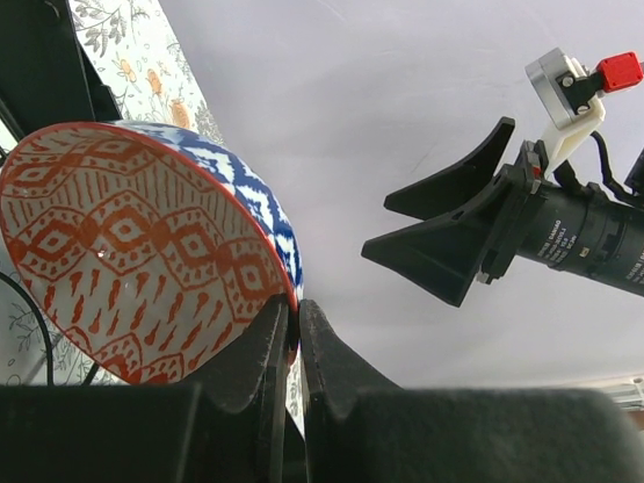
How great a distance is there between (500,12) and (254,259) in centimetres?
41.4

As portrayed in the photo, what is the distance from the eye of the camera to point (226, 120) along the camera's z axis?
1.652 feet

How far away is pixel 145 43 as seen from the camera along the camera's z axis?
0.36 metres

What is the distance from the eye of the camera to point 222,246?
166 mm

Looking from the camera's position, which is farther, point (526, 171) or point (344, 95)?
point (344, 95)

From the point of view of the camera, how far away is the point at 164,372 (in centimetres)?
17.7

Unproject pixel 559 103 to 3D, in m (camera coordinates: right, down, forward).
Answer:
(0.144, -0.083, 0.284)

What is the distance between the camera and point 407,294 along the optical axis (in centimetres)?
66.9

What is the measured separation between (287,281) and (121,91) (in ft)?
0.83

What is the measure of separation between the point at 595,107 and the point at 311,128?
29.7 centimetres

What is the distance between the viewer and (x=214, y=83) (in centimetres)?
47.9

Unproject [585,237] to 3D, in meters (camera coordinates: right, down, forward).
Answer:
(0.175, -0.003, 0.310)

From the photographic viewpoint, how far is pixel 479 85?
0.49m

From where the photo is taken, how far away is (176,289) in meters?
0.18

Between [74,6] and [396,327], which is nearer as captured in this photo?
[74,6]

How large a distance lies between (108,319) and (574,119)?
28.3 centimetres

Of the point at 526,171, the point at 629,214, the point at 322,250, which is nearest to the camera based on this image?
the point at 526,171

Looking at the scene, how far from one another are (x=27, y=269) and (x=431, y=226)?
238mm

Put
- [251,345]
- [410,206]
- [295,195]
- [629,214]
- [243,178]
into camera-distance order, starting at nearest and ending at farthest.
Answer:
[251,345], [243,178], [629,214], [410,206], [295,195]

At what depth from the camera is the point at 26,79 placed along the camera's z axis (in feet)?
0.56

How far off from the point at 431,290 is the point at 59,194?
0.25 meters

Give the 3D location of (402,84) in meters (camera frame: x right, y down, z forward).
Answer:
(0.084, -0.166, 0.488)
